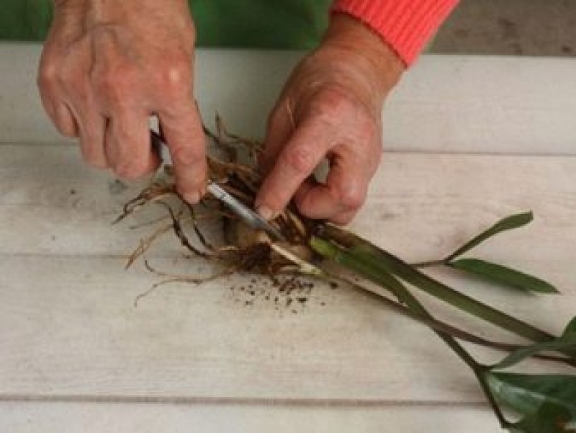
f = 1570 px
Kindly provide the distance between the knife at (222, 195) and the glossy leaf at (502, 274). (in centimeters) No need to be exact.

17 centimeters

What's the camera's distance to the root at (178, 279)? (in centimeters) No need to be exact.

93 centimeters

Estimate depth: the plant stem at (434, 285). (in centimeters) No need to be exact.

92 centimeters

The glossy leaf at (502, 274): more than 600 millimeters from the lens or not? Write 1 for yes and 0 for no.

1

